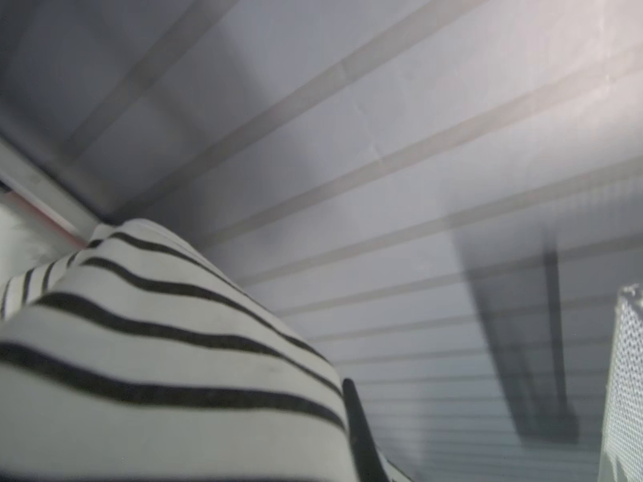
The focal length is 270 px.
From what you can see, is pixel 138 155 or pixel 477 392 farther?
pixel 477 392

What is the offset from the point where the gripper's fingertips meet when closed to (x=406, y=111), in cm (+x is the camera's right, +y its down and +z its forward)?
(4.4, -11.9, 5.7)

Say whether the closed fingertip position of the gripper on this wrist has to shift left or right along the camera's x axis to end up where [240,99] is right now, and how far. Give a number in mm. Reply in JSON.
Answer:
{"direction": "left", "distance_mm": 54}

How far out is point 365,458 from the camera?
6.2cm

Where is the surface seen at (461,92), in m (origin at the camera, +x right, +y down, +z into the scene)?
(0.075, -0.073, 0.140)

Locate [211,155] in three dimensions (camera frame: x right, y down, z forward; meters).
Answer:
(-0.079, -0.058, 0.198)

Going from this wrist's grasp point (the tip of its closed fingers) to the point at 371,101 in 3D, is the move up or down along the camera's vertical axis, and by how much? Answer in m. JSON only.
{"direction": "up", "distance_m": 0.124}

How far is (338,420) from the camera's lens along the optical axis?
77mm

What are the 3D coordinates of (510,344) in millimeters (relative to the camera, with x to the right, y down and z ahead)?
(191, 97, 264)

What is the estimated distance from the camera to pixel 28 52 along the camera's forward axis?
7.05 inches

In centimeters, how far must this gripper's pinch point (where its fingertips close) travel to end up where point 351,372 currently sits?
30.9

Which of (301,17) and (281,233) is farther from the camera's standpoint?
(281,233)

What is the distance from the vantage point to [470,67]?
132mm

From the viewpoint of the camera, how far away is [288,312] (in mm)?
311

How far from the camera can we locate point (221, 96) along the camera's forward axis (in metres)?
0.17

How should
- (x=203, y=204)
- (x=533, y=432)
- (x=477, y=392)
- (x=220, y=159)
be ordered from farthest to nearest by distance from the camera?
1. (x=533, y=432)
2. (x=477, y=392)
3. (x=203, y=204)
4. (x=220, y=159)

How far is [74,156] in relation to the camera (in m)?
0.23

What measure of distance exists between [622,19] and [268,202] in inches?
8.22

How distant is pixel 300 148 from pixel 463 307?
195 millimetres

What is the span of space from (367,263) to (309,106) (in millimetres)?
128

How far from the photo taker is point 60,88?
0.19 meters

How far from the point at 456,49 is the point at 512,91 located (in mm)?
36

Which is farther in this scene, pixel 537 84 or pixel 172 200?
pixel 172 200

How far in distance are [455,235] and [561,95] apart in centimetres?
9.6

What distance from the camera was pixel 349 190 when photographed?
0.19 m

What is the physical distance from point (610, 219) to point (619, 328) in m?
0.07

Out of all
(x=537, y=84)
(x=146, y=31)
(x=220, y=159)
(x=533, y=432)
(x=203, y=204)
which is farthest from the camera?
(x=533, y=432)
